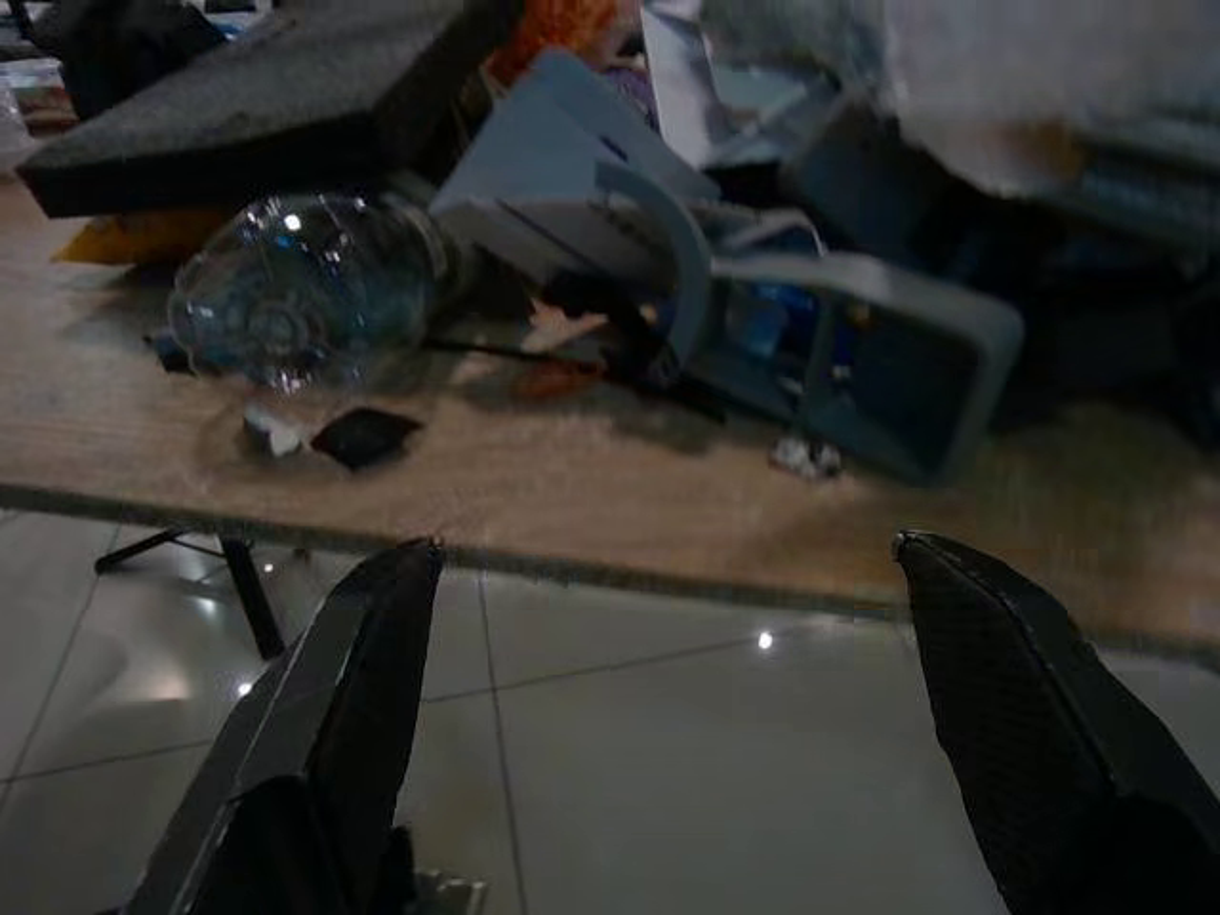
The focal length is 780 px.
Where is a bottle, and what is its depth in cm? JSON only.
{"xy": [315, 286], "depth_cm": 21.6}
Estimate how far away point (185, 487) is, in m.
0.203
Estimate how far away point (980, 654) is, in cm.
8.6
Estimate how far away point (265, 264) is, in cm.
21.3
